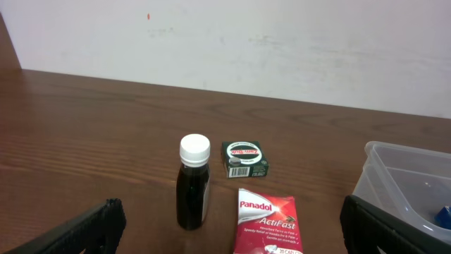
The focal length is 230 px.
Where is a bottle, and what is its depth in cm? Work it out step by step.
Pixel: (193, 179)
Endpoints: (177, 181), (209, 182)
Span in the image = √((209 − 177)² + (182 − 181)²) = 32 px
True span ≈ 3.3 cm
Depth = focal length × true span / span in the image = 230 × 3.3 / 32 = 23.7 cm
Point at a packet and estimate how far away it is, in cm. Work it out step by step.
Pixel: (268, 236)
Endpoints: (237, 221), (297, 221)
Span in the image = 297 − 237 = 60 px
True span ≈ 6.7 cm
Depth = focal length × true span / span in the image = 230 × 6.7 / 60 = 25.7 cm
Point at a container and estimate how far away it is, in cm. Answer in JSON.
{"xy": [404, 180], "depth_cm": 31.3}
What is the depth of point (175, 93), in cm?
58.1
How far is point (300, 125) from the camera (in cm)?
50.6
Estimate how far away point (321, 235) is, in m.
0.279
